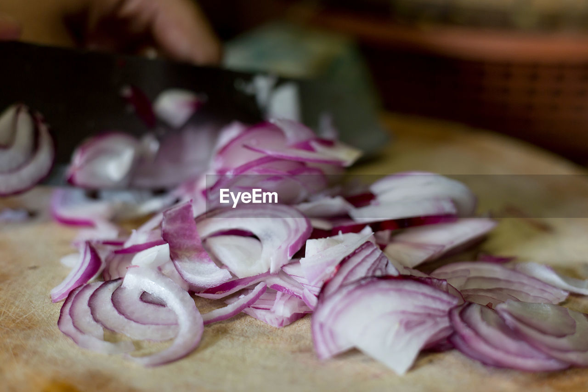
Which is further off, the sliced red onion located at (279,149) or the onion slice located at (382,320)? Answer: the sliced red onion
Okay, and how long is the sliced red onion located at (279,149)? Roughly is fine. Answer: approx. 2 inches
